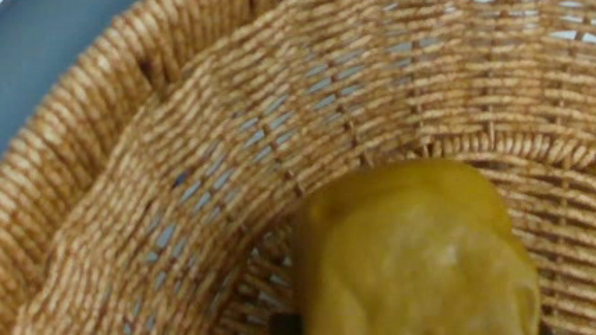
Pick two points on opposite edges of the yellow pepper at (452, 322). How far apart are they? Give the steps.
Physical size ≈ 4.2 cm
Opposite edges: (303, 326), (539, 320)
Apparent size = sqrt((539 - 303)^2 + (326 - 320)^2) = 236 px
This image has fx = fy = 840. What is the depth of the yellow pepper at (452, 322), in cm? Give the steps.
Depth = focal length * physical size / apparent size = 840 * 4.2 / 236 = 14.9 cm
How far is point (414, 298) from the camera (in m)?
0.152
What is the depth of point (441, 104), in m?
0.230
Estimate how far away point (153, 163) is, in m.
0.199
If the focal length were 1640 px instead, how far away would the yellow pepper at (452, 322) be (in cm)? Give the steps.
Depth = focal length * physical size / apparent size = 1640 * 4.2 / 236 = 29.2 cm
